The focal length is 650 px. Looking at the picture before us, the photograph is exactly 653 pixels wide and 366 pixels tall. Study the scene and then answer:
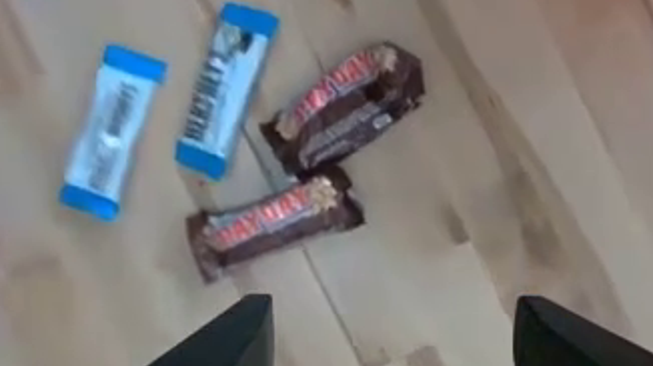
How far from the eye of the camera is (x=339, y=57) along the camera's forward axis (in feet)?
1.200

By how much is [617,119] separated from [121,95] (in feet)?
0.898

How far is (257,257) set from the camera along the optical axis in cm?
35.9

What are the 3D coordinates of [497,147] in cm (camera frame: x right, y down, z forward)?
(9.5, -2.0, 35.7)

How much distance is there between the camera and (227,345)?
83mm

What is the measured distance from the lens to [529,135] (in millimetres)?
355

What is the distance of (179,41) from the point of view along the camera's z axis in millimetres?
375

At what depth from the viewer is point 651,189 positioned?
13.72 inches

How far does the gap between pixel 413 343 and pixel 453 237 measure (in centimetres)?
6.4

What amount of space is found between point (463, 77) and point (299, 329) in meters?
0.169

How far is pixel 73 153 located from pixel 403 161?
190mm

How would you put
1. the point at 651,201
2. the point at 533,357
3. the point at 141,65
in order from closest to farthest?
the point at 533,357 < the point at 651,201 < the point at 141,65

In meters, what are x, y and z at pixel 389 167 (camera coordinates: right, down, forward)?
(0.036, -0.009, 0.363)

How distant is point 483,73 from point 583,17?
0.200 ft

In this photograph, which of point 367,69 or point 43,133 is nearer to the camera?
point 367,69

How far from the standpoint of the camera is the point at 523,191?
0.356 meters

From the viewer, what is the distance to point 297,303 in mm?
370

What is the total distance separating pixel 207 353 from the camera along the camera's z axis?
81 millimetres

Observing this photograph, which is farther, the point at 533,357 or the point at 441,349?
the point at 441,349

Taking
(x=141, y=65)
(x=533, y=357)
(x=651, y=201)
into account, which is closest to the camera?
(x=533, y=357)

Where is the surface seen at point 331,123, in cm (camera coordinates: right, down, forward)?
(0.3, -3.1, 34.8)

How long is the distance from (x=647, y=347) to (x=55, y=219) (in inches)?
13.61
